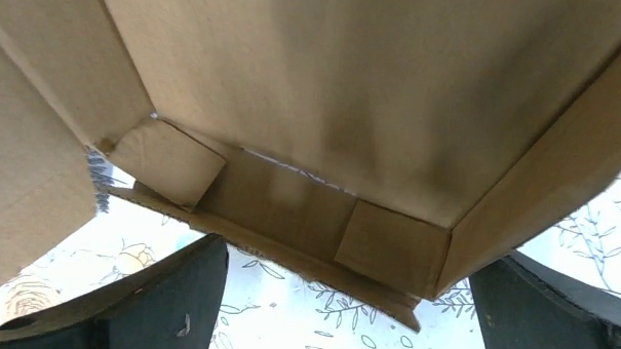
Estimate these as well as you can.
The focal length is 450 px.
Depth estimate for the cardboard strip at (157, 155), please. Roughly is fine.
16 cm
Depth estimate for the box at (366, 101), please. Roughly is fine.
11 cm
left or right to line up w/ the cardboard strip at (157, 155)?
Left
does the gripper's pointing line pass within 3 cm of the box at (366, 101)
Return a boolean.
False
